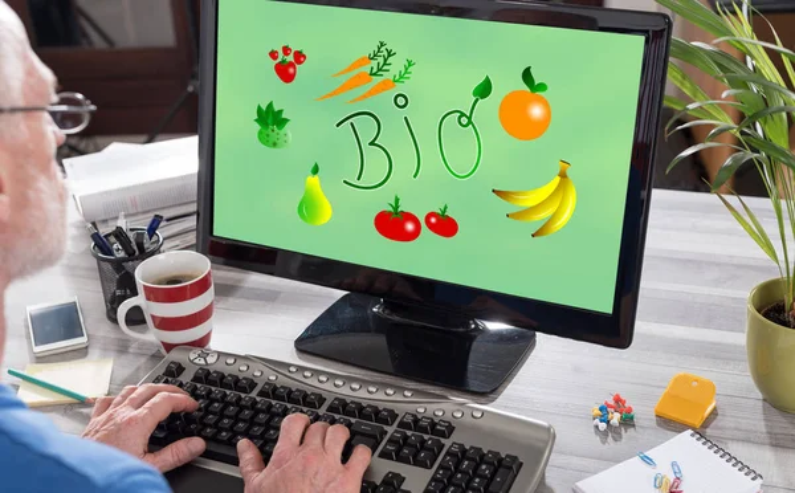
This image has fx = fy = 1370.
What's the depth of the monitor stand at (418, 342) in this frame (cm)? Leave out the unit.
138.0

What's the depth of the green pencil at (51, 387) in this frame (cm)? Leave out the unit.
132.6

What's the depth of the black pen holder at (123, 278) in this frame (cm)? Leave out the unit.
144.1

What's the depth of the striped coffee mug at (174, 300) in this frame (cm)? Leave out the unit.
135.5

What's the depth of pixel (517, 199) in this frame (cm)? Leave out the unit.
127.0

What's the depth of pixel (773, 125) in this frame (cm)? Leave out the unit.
126.9

